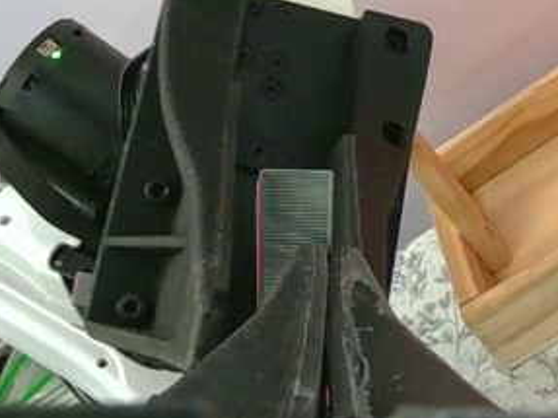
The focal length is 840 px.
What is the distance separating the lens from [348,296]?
0.116m

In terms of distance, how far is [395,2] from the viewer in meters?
0.689

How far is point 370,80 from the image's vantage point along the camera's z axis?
0.729ft

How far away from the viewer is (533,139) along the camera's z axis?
0.697 meters

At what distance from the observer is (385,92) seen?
22.1cm

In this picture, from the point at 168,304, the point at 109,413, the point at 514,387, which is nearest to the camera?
the point at 109,413

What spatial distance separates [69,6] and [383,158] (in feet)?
1.807

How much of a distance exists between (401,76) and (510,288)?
0.320 meters

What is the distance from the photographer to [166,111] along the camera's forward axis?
20.2 centimetres

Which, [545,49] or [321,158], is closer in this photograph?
[321,158]

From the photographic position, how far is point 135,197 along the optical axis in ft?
0.715

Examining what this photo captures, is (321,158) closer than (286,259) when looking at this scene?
No

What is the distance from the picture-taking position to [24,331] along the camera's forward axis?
0.484m

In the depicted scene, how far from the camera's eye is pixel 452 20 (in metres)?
0.694

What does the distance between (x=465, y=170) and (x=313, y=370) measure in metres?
0.644

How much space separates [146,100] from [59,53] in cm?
9.6

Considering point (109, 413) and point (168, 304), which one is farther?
point (168, 304)

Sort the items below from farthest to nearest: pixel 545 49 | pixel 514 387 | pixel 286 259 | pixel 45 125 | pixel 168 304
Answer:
pixel 545 49
pixel 514 387
pixel 45 125
pixel 168 304
pixel 286 259

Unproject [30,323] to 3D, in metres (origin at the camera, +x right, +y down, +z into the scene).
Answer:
(-0.137, 0.063, 0.482)

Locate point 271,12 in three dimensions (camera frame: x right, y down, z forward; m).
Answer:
(-0.002, -0.055, 0.235)

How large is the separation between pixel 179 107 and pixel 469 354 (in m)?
0.430

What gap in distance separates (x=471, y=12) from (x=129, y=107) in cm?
47.6

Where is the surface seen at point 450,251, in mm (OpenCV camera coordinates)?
(121, 30, 588)
